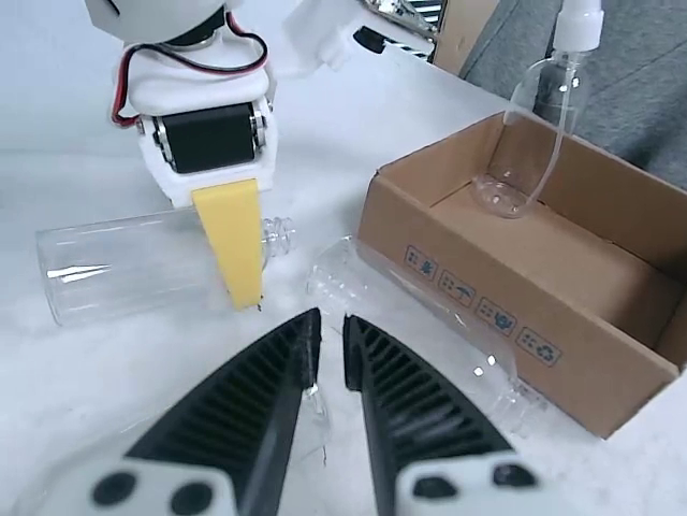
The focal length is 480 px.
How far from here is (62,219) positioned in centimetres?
26.1

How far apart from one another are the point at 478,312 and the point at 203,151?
0.140 m

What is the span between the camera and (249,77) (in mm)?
172

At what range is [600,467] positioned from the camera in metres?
0.210

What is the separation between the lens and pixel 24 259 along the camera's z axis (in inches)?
9.34

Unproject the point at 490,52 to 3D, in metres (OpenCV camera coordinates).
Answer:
(0.128, -0.193, 0.455)

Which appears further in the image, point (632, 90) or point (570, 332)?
point (632, 90)

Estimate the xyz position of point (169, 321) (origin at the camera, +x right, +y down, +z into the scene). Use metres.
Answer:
(-0.086, 0.030, 0.226)

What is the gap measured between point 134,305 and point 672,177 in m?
0.388

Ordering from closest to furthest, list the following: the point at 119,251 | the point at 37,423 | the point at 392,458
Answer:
1. the point at 392,458
2. the point at 37,423
3. the point at 119,251

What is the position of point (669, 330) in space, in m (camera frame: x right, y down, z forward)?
(0.166, 0.038, 0.255)

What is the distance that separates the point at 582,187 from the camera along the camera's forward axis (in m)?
0.311

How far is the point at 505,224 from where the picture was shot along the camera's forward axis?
31.7cm

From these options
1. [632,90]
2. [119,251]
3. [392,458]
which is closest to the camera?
[392,458]

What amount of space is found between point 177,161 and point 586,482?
208mm

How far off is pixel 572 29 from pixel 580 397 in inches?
7.12

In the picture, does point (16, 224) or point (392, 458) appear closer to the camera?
point (392, 458)

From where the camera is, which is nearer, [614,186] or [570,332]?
[570,332]

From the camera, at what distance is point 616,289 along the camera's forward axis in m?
0.288

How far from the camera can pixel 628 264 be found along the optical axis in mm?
305

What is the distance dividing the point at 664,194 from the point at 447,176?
0.124 meters

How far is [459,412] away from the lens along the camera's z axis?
0.316ft

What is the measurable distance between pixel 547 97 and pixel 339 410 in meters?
0.211
